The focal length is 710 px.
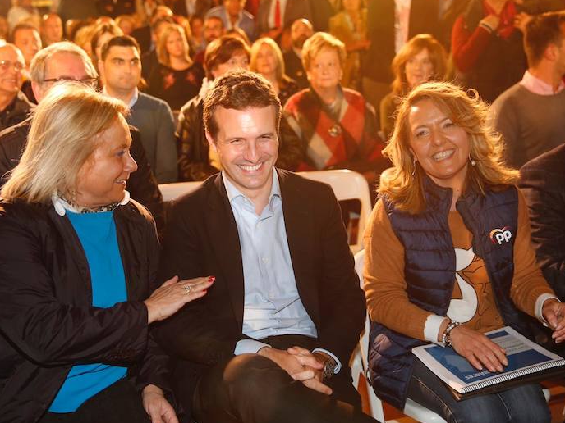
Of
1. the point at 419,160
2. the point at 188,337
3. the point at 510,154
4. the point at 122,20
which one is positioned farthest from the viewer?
the point at 122,20

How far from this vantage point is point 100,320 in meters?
1.83

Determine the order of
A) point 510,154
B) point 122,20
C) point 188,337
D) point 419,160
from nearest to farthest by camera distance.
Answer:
point 188,337
point 419,160
point 510,154
point 122,20

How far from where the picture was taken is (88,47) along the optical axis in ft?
18.5

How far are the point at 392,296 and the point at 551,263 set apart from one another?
637mm

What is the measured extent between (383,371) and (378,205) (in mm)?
547

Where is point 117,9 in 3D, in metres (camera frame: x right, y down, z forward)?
(-1.92, -2.35, 8.16)

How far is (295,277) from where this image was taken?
2.22 meters

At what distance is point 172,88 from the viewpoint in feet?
19.0

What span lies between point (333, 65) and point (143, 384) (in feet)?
10.6

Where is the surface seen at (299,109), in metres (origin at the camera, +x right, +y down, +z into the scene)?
(0.11, -0.68, 4.70)

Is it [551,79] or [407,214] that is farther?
[551,79]

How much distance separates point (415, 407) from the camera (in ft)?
7.30

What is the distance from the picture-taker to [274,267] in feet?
7.30

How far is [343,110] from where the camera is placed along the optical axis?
15.7 ft

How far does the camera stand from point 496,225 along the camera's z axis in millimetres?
2353

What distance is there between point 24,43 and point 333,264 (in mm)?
4607

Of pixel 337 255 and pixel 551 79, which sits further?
pixel 551 79

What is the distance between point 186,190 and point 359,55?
12.1 feet

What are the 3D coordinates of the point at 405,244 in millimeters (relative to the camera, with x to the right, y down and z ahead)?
(397, 108, 2304)

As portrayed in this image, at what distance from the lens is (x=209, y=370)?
1977mm

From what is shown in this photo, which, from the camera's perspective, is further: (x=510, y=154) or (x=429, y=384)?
(x=510, y=154)

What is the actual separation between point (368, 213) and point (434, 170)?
74cm
